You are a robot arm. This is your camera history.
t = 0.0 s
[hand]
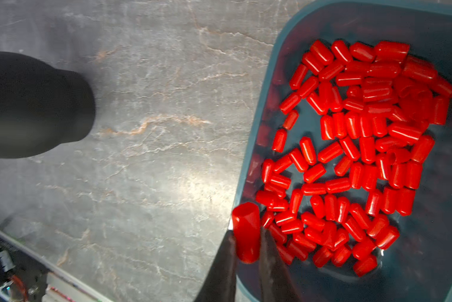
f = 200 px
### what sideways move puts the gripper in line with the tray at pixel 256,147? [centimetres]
It comes to 0.8 cm to the right.

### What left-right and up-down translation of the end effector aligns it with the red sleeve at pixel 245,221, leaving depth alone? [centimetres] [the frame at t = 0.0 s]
Approximately 0.0 cm to the left and 1.6 cm up.

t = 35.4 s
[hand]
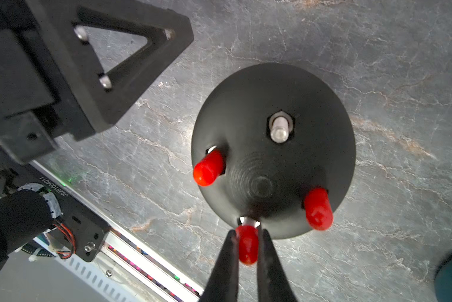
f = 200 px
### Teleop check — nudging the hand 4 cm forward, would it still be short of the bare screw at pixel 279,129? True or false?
False.

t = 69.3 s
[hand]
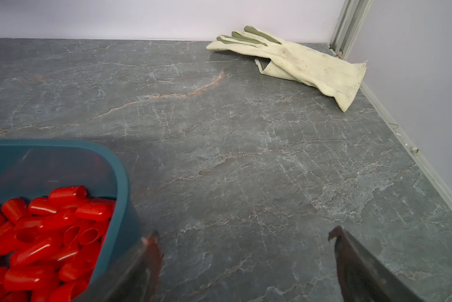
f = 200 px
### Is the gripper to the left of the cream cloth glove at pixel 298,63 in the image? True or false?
True.

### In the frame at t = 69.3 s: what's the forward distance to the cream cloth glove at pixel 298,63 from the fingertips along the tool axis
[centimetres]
25.2 cm forward.

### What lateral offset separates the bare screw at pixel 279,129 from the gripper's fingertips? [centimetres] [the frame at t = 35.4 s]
Probably 1.5 cm to the right.

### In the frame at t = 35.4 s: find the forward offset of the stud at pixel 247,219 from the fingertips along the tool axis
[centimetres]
The stud at pixel 247,219: 1.0 cm.

